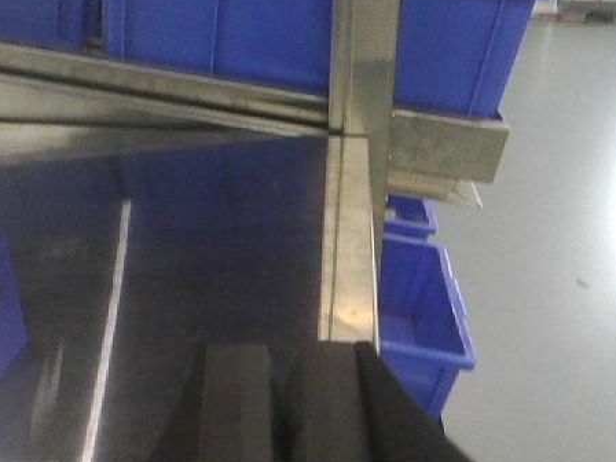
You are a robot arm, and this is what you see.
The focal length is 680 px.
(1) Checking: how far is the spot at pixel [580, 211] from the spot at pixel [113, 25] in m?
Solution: 1.822m
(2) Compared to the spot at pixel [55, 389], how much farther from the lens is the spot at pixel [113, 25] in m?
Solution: 0.376m
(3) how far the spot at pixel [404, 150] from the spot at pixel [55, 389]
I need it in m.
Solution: 0.490m
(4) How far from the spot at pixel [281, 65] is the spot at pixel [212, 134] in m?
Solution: 0.118m
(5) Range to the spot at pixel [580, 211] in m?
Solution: 2.194m
